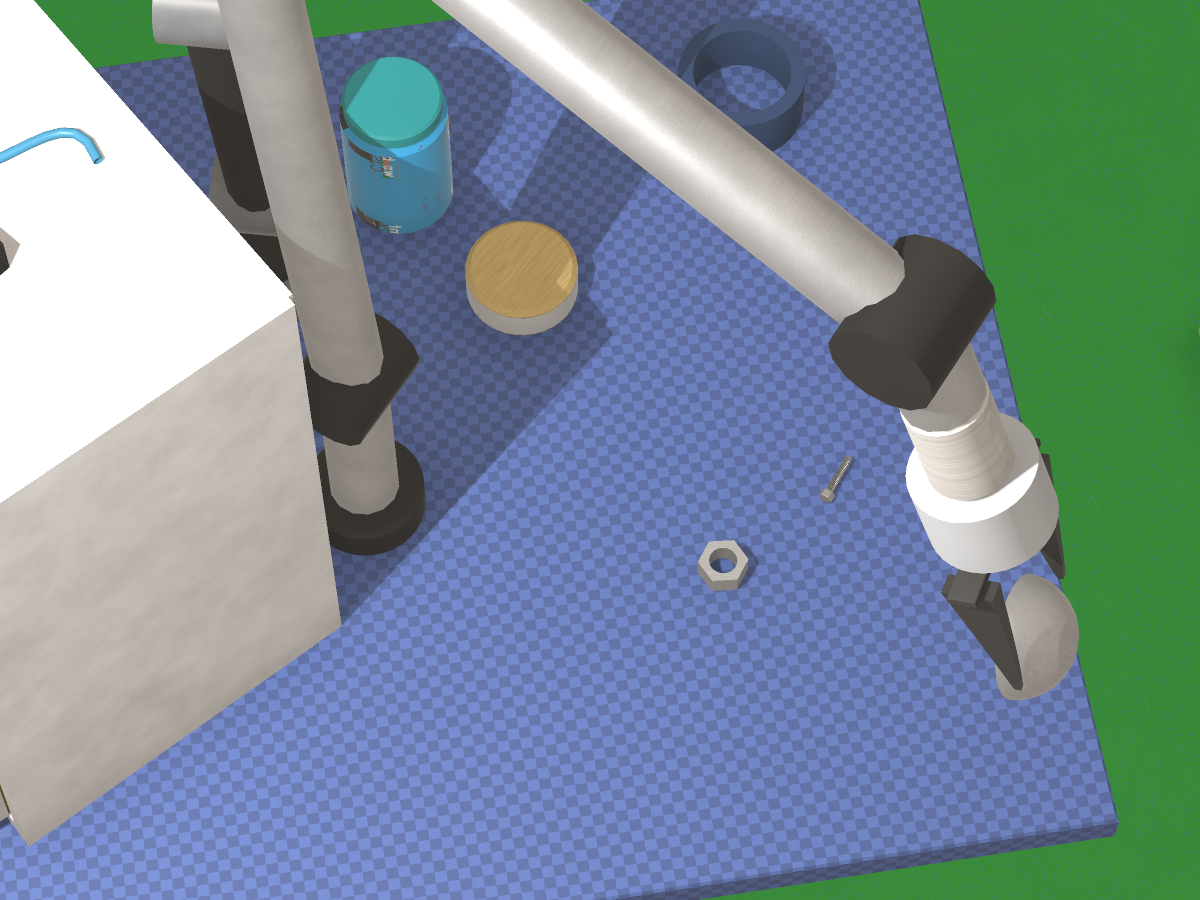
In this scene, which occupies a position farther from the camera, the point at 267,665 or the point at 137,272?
the point at 267,665

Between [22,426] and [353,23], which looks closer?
[22,426]

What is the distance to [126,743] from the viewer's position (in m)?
2.664

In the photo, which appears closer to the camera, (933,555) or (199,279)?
(199,279)

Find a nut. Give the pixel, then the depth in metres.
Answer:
(722,552), 2.780 metres

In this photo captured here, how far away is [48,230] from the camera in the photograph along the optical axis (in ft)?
7.793

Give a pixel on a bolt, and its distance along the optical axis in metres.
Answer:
(835, 480), 2.810 metres

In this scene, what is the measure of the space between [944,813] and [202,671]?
534 mm

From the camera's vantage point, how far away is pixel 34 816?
265.1 cm

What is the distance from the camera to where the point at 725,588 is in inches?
109.18

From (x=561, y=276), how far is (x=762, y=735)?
39.1 cm

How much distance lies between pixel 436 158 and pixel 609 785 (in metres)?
0.496

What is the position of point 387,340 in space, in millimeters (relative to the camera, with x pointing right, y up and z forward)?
(-146, 75, 2614)

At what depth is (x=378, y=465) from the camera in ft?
8.883

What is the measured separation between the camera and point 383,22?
12.720ft

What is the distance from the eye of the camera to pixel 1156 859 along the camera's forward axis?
3449mm

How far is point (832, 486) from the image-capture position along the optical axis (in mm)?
2808

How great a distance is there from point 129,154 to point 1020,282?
1.509 m

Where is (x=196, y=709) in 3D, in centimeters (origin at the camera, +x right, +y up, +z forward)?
(-28.7, -18.5, 270.1)
